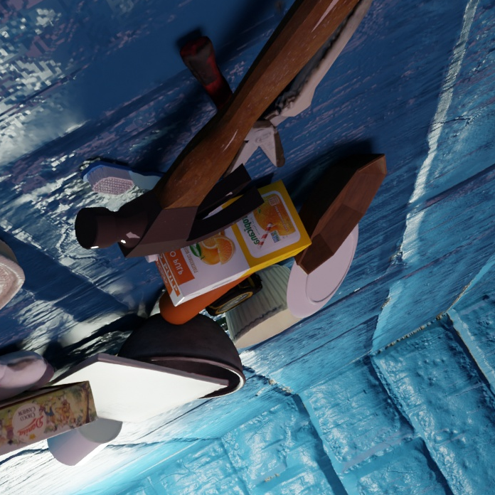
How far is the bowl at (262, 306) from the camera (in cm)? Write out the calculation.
Edges: (287, 267), (238, 349)
Physical span ≈ 11.4 cm
Apparent span = √((287 − 238)² + (349 − 267)²) = 96 px
Focal length ≈ 650 px
Depth = focal length × physical span ÷ apparent span = 650 × 11.4 ÷ 96 = 77.2 cm
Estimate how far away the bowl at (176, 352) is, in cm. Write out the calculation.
Edges: (134, 330), (244, 383)
Physical span ≈ 13.4 cm
Apparent span = √((244 − 134)² + (383 − 330)²) = 122 px
Depth = focal length × physical span ÷ apparent span = 650 × 13.4 ÷ 122 = 71.4 cm
